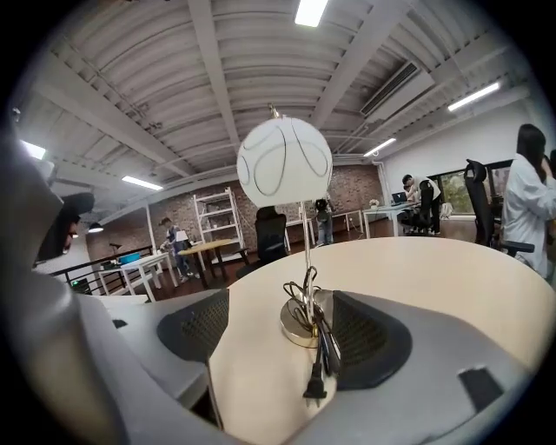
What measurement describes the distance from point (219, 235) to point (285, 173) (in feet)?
13.756

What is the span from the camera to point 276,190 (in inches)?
5.33

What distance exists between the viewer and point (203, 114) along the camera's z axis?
1.665 meters

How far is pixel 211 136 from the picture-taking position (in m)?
2.356

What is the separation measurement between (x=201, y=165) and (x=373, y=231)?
5550 millimetres

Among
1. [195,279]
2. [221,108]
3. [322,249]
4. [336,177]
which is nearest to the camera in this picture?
[322,249]

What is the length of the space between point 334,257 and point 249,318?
440 millimetres

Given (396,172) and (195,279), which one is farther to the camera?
(396,172)

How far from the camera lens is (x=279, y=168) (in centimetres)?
12.5

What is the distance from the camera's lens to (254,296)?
39.4 cm

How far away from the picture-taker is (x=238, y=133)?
250.8cm

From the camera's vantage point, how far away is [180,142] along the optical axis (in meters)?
2.150

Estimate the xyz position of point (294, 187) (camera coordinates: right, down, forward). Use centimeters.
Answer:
(1.6, -4.0, 13.3)

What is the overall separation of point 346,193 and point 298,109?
11.054 ft

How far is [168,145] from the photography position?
206.1cm

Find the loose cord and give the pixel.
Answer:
[322,353]

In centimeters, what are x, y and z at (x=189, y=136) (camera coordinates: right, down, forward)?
(-183.4, -183.5, 206.9)

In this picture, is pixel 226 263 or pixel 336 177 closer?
pixel 226 263
